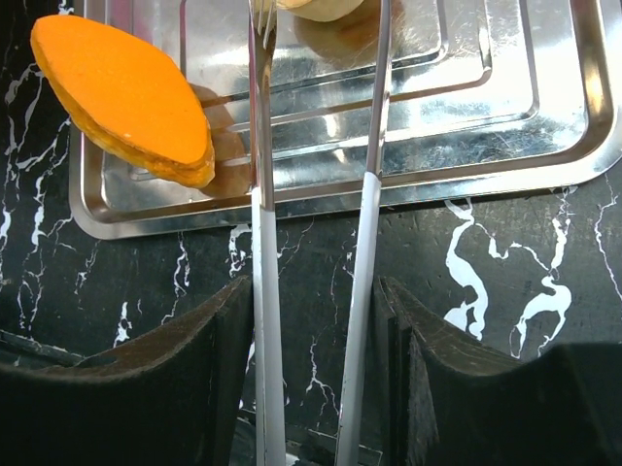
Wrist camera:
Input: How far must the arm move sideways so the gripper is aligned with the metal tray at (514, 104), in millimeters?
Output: 108 to the right
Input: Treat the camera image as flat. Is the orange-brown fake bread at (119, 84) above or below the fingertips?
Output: Above
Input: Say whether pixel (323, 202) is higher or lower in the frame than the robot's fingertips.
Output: Higher
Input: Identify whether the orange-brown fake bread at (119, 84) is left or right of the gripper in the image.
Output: left
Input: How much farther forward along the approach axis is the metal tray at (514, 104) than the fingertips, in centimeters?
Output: 11.8
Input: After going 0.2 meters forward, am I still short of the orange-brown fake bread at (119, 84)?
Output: No
